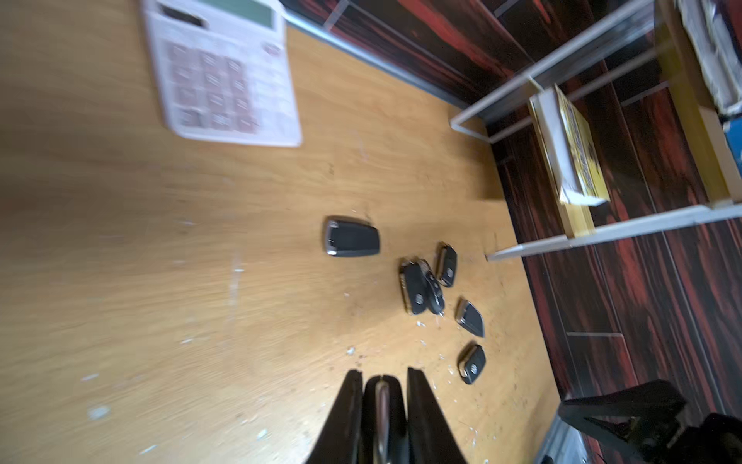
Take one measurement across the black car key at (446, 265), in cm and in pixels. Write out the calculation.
Actual size ≈ 6.5 cm
Endpoints: (444, 286), (449, 245)
Size in pixels = sqrt((449 - 444)^2 + (286 - 245)^2) = 41 px
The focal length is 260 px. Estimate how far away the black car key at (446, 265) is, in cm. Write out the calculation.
Distance from the camera = focal length * actual size / size in pixels = 260 * 6.5 / 41 = 41.2 cm
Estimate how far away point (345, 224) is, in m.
0.309
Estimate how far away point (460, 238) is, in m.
0.506
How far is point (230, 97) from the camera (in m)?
0.249
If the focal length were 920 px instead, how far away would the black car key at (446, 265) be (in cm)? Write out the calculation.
Distance from the camera = focal length * actual size / size in pixels = 920 * 6.5 / 41 = 145.9 cm
